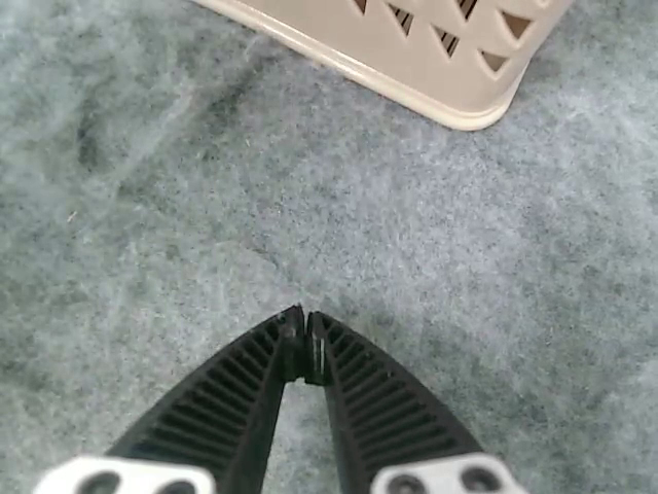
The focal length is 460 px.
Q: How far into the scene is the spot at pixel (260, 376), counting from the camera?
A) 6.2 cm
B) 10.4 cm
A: B) 10.4 cm
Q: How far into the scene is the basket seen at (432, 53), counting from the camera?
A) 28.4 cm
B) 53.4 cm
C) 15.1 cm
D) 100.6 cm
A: C) 15.1 cm
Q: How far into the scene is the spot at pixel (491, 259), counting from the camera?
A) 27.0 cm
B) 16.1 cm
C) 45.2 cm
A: B) 16.1 cm
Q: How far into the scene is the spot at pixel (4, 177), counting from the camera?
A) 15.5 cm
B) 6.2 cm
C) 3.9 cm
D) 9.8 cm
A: A) 15.5 cm
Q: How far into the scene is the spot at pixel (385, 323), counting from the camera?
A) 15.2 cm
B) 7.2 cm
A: A) 15.2 cm
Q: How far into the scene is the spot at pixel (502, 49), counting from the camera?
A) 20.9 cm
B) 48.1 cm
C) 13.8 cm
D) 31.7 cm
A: C) 13.8 cm
